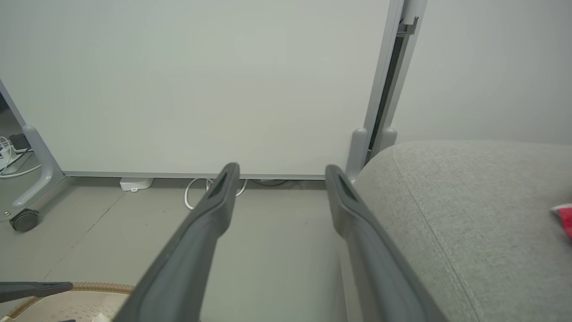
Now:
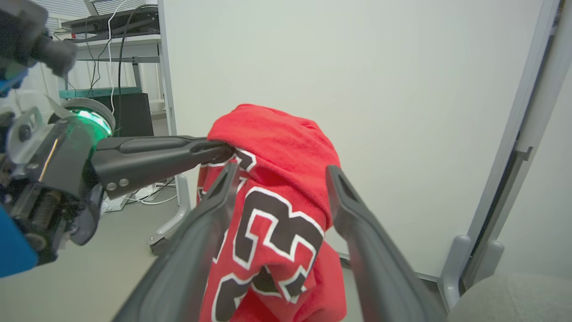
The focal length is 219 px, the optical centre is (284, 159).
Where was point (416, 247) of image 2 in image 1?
[320, 150]
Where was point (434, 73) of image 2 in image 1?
out of view
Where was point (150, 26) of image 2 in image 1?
out of view
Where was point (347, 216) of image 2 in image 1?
on the gripper
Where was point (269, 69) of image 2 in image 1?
out of view
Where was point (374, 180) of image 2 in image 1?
[265, 82]
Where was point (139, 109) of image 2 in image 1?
out of view
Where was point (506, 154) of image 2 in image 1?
[394, 29]
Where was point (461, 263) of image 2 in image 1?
[362, 157]
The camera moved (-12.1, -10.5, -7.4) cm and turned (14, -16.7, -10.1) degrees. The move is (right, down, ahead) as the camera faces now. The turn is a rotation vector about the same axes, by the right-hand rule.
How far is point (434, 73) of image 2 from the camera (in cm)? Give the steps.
Same point in image 1: out of view, so can't triangulate
Estimated depth ≈ 49.3 cm
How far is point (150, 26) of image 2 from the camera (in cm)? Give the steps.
Same point in image 1: out of view, so can't triangulate
Estimated depth ≈ 83.8 cm
